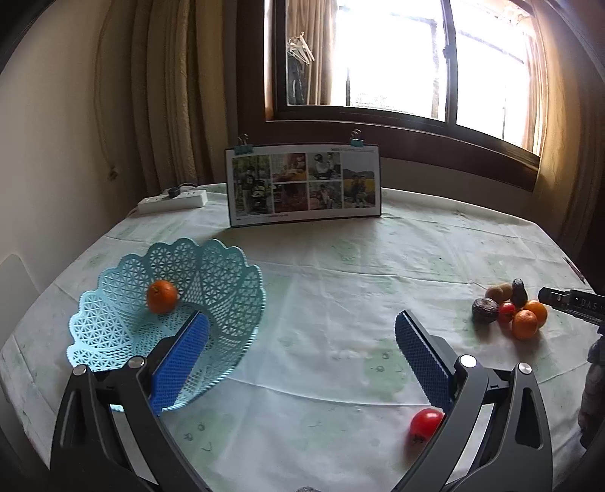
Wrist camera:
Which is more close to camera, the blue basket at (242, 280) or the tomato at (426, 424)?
tomato

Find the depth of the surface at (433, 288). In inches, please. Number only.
10.6

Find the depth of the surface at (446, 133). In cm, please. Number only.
71.5

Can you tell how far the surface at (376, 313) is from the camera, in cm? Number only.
24.1

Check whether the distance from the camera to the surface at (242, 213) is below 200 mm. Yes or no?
No.

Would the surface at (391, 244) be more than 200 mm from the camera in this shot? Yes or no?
Yes.

